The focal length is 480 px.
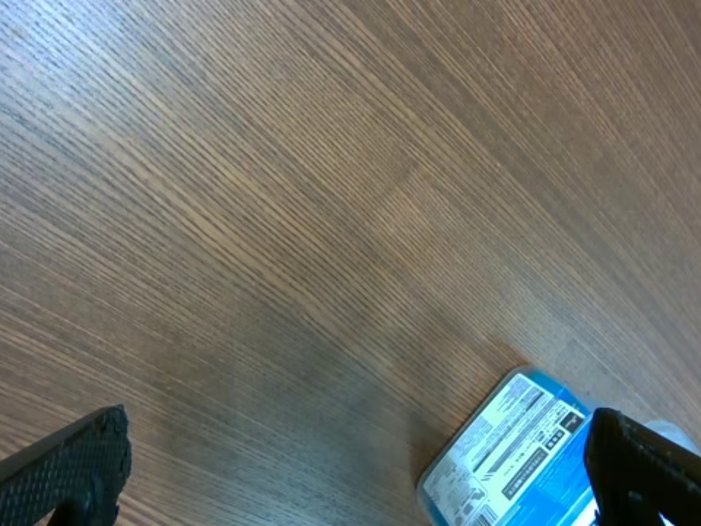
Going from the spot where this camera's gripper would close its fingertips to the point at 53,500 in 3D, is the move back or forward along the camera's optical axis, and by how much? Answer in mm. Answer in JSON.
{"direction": "back", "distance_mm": 21}

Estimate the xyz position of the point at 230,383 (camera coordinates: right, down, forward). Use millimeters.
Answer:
(-60, 60, 238)

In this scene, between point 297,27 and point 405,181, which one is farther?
point 405,181

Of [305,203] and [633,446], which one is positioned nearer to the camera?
[633,446]

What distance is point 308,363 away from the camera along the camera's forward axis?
0.819 ft

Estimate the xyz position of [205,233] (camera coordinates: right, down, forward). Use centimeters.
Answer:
(-6.6, -1.4, 21.9)

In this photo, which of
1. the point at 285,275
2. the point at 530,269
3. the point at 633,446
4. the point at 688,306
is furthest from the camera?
the point at 688,306

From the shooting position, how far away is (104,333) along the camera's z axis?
0.703 ft

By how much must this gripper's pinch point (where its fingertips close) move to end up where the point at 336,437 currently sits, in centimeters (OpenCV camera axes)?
(-0.9, 6.4, 17.0)

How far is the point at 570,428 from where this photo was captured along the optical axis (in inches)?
10.01

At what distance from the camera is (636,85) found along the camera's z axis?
278 millimetres

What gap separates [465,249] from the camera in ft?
0.870

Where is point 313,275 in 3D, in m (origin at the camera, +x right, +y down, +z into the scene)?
(-0.019, 0.006, 0.240)

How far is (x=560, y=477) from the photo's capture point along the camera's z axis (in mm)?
242

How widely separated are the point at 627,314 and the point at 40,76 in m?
0.355

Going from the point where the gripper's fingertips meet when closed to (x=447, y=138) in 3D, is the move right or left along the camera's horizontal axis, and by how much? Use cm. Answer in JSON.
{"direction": "right", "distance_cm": 5.0}

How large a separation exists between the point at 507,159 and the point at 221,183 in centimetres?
15.4

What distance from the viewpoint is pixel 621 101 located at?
0.278 meters

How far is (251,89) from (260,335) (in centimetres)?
11.6

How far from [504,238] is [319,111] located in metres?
0.128

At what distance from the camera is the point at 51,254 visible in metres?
0.201

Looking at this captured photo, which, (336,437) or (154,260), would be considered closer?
(154,260)

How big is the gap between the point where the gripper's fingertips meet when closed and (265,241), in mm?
146

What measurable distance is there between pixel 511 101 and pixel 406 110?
6.3 cm

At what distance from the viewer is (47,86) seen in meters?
0.187

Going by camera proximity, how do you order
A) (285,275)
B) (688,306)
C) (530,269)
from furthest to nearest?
(688,306)
(530,269)
(285,275)

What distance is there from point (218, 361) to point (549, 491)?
0.597 ft
